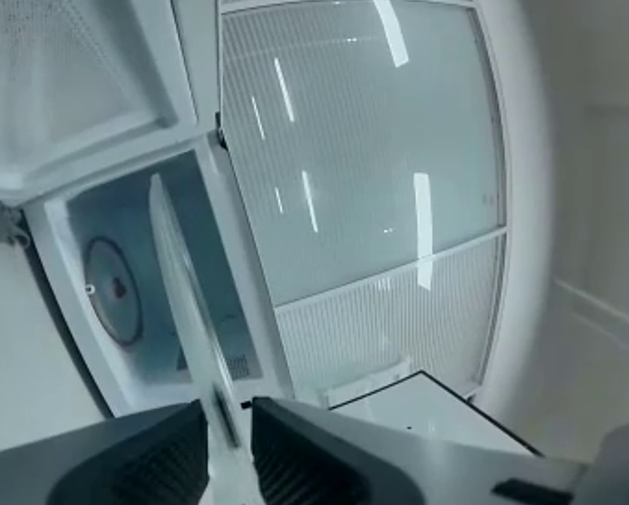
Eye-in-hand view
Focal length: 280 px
Which has the larger depth value, point (294, 177) or point (140, 420)? Format: JSON
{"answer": "point (294, 177)"}
Which is the more distant of point (355, 299) and point (320, 123)? Format: JSON
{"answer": "point (355, 299)"}
In this picture, how far from the camera is point (160, 30), in centimeters? Format: JSON
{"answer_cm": 9.9}
At what distance from the camera does point (60, 82) appear, in centimeters? Format: JSON
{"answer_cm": 10.2}
